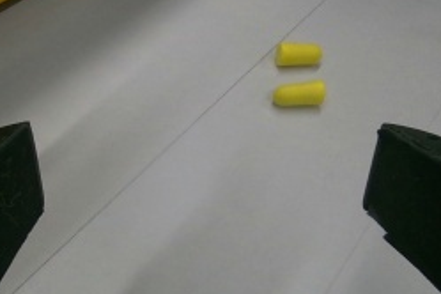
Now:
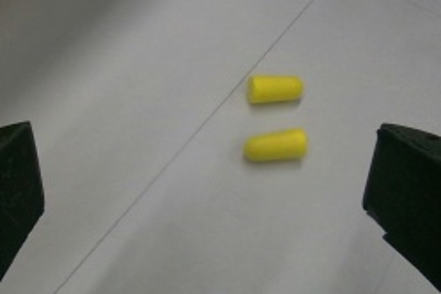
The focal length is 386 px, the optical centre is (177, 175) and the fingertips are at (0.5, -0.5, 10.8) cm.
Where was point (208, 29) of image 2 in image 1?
[242, 12]
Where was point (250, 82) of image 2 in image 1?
[278, 48]
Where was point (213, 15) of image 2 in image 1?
[247, 2]
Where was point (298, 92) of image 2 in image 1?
[318, 58]
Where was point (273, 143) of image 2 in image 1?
[298, 90]
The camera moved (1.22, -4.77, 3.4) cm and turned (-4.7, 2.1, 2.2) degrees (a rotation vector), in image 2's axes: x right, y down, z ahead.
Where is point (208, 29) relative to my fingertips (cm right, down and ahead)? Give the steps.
Match in image 1: (242, 12)
Lens distortion: small
Corrected for the turn = (242, 12) rotated by (4.7, -2.1, -2.2) degrees = (223, -28)
Shift in y = -28 - 29 = -57 px
Pixels from centre = -28 - 175 = -203 px
Depth = (focal length * move down - pixels from centre * move ahead) / shift = (386 * (-4.77) - (-203) * 3.4) / (-57) = (-1841.22 - (-690.2)) / (-57) = -1151.02 / (-57) = 20.2 cm
Right of the camera = (x - centre x) * depth / focal length = (208 - 177) * 20.2 / 386 = 1.6 cm
Down from the camera = (y - centre y) * depth / focal length = (29 - 175) * 20.2 / 386 = -7.6 cm
From the fingertips = (right, down, depth) - fingertips = (1.6, -7.6, 20.2) - (0.5, -0.5, 10.8) = (1.1, -7.1, 9.4) cm
Between the fingers? no
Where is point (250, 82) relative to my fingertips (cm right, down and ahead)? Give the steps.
Match in image 1: (278, 48)
Lens distortion: small
Corrected for the turn = (278, 48) rotated by (4.7, -2.1, -2.2) degrees = (260, 10)
Shift in y = 10 - 82 = -72 px
Pixels from centre = 10 - 175 = -165 px
Depth = (focal length * move down - pixels from centre * move ahead) / shift = (386 * (-4.77) - (-165) * 3.4) / (-72) = (-1841.22 - (-561)) / (-72) = -1280.22 / (-72) = 17.8 cm
Right of the camera = (x - centre x) * depth / focal length = (250 - 177) * 17.8 / 386 = 3.4 cm
Down from the camera = (y - centre y) * depth / focal length = (82 - 175) * 17.8 / 386 = -4.3 cm
From the fingertips = (right, down, depth) - fingertips = (3.4, -4.3, 17.8) - (0.5, -0.5, 10.8) = (2.9, -3.8, 7.0) cm
Between the fingers? no
